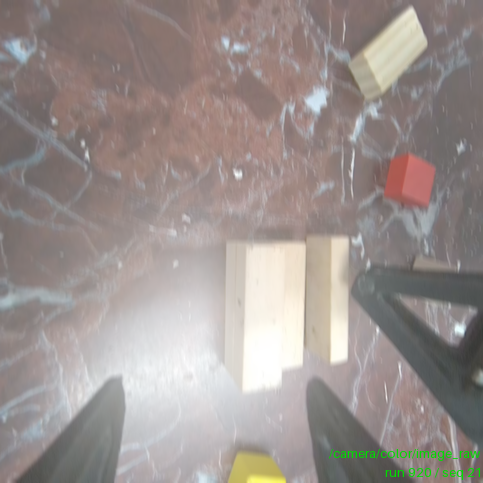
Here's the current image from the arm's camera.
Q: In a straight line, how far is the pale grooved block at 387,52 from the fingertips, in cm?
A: 23.0
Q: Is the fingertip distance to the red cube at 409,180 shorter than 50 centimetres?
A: Yes.
